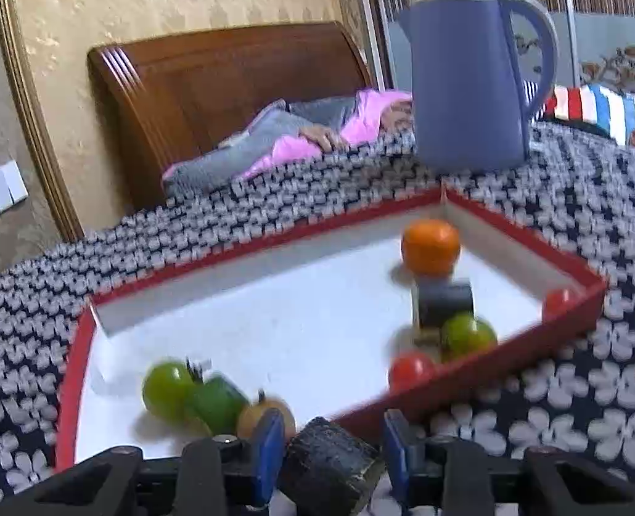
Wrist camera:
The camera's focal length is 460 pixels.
Q1. Depth reading at the wooden headboard at (x=227, y=94) (centimeters)? Round it.
A1. 146 centimetres

Q2. Determine whether the spot at (x=627, y=221) is positioned at a distance of less than 23 centimetres from the camera. Yes or no?
A2. no

Q3. Of the two, the spot at (x=546, y=500) and the spot at (x=261, y=13), which is closest to the camera?
A3. the spot at (x=546, y=500)

Q4. I'm trying to figure out how much farther back the spot at (x=314, y=44) is than the spot at (x=497, y=103). Any idea (centimeters)? Round it.
A4. 155 centimetres

Q5. Estimate the depth separation of the spot at (x=346, y=12) relative to the spot at (x=114, y=276). Answer in centimeters. Round it.
A5. 208 centimetres

